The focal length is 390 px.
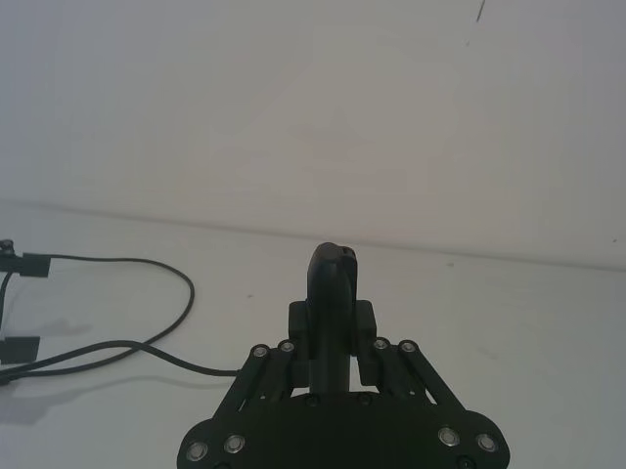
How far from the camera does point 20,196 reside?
70.7cm

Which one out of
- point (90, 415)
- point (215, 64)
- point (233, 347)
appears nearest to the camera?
point (90, 415)

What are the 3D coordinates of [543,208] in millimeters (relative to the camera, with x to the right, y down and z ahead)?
(311, -35, 520)

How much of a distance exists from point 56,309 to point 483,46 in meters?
0.57

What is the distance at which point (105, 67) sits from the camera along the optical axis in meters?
0.56

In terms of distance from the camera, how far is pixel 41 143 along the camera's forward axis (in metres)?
0.64

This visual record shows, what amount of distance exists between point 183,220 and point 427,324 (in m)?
0.43

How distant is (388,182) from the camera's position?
550 millimetres

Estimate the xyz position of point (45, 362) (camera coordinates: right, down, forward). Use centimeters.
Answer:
(-24.6, 11.8, 34.7)

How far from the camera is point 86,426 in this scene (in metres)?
0.30

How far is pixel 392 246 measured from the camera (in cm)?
55.8

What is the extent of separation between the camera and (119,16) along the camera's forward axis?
1.700 ft

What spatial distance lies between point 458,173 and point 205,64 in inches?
14.80

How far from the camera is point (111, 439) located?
0.955 ft

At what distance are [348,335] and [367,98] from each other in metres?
0.41

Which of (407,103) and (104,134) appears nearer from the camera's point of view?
(407,103)

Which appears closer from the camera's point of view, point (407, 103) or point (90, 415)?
point (90, 415)

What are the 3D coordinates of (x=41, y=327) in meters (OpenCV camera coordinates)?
(-0.281, 0.096, 0.390)

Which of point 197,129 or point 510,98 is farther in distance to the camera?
point 197,129

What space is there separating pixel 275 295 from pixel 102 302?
7.68 inches

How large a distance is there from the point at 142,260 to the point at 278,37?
338 millimetres

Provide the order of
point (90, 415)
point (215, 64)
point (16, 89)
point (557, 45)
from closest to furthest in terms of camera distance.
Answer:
point (90, 415) → point (557, 45) → point (215, 64) → point (16, 89)

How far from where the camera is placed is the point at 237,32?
496mm
